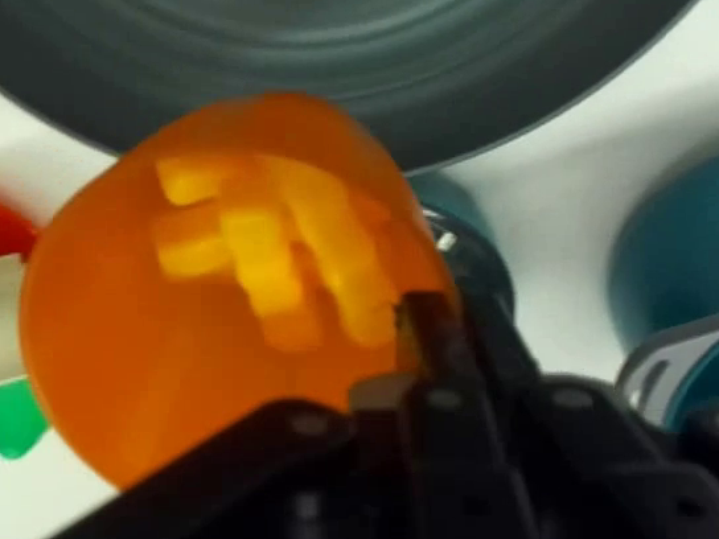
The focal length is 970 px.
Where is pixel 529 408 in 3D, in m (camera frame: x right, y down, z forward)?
(0.022, 0.018, 0.131)

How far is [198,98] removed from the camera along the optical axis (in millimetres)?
300

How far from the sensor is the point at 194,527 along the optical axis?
100 mm

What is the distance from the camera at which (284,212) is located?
0.181 metres

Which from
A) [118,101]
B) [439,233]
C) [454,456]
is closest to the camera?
[454,456]

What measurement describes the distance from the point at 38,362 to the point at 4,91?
11.8 centimetres

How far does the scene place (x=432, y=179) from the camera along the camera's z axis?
336mm

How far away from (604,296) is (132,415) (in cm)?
24.8

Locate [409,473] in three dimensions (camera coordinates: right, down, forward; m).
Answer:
(0.005, 0.022, 0.106)

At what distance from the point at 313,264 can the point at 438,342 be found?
0.147 ft

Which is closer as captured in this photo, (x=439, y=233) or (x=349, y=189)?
(x=349, y=189)

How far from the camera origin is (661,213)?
346mm

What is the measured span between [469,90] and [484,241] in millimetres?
50

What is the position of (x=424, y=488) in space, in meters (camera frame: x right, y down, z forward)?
(0.007, 0.023, 0.103)

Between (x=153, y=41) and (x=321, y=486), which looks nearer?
(x=321, y=486)

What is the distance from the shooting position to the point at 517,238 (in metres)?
0.366

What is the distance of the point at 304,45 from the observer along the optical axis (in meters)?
0.301

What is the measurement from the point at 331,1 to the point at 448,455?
0.211m

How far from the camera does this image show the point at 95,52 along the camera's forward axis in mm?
285

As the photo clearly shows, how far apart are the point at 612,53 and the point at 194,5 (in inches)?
4.93

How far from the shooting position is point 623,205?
14.23 inches

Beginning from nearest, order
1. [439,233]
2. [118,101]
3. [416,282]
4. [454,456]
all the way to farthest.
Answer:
[454,456], [416,282], [118,101], [439,233]

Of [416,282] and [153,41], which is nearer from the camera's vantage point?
[416,282]
